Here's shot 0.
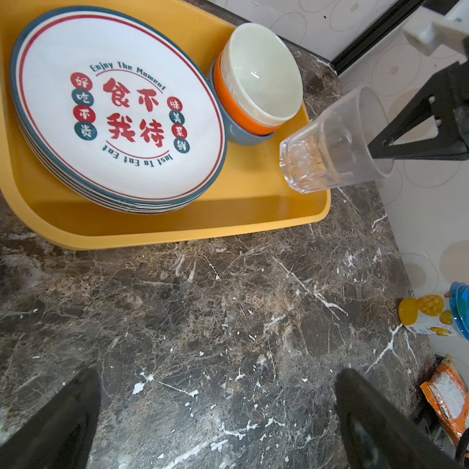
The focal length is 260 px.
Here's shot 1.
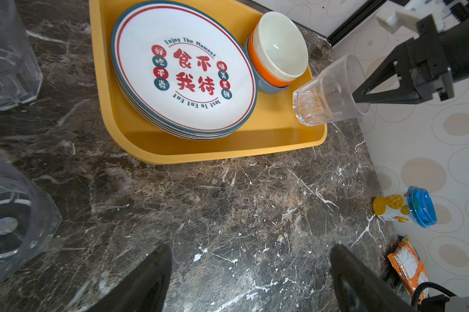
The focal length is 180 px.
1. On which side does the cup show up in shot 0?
right
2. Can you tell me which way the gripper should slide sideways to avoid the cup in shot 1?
left
